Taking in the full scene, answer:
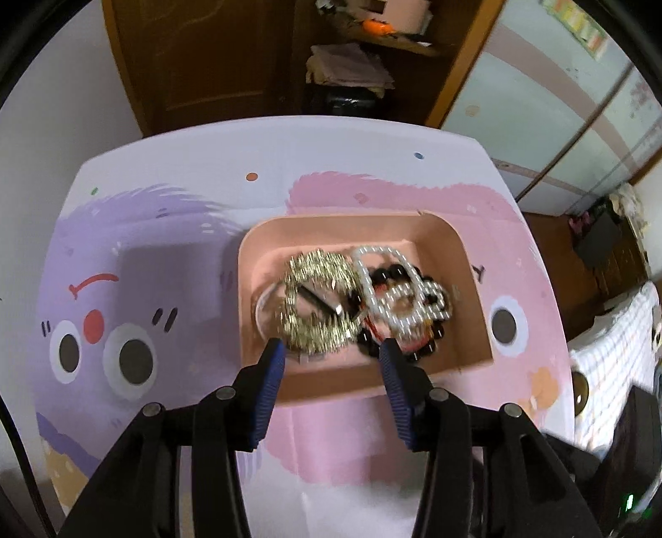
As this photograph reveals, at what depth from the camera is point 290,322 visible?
173 millimetres

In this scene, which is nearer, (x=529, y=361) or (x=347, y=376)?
(x=347, y=376)

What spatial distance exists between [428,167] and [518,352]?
250mm

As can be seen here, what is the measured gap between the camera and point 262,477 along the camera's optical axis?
0.475 feet

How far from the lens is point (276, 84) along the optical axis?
41.37 inches

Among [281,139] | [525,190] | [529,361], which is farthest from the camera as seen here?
[525,190]

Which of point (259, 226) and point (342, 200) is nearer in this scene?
point (259, 226)

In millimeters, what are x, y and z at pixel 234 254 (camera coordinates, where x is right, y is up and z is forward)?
(-86, 13, 217)

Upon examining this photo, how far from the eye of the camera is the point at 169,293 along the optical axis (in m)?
0.194

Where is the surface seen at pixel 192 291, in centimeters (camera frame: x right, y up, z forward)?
(-11.8, -1.9, 19.8)

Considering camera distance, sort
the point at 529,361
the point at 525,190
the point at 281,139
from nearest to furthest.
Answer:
the point at 529,361 < the point at 281,139 < the point at 525,190

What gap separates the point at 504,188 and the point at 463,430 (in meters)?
0.396

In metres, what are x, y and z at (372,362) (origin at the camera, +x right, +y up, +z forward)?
(0.033, -0.074, 0.194)

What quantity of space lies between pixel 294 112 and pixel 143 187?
1.224 m

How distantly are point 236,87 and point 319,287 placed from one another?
1.333 metres

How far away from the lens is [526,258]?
27.1 cm

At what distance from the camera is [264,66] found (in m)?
0.938

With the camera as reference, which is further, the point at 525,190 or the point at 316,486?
the point at 525,190

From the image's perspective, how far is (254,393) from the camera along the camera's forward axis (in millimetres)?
80

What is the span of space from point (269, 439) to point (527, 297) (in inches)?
12.40

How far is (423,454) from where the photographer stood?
16.6 cm

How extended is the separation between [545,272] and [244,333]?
0.375 m

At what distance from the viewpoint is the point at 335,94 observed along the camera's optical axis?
31.42 inches
